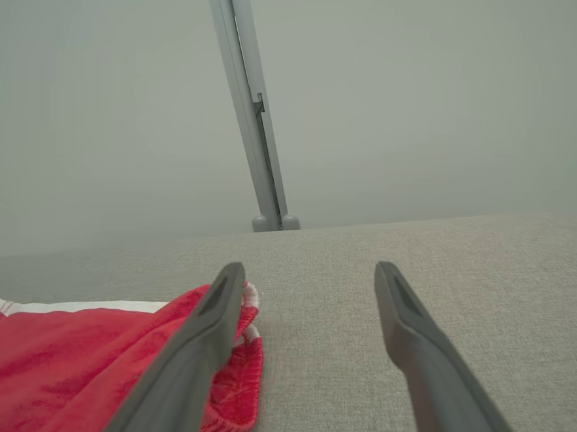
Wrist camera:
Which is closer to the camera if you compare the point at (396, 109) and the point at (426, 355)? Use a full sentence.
Looking at the point at (396, 109) and the point at (426, 355), what sits nearer the lens is the point at (426, 355).
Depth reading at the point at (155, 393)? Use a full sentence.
The point at (155, 393) lies at roughly 61 millimeters from the camera.
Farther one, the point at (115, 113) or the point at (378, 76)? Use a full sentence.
Depth comparison of the point at (115, 113) and the point at (378, 76): the farther is the point at (115, 113).
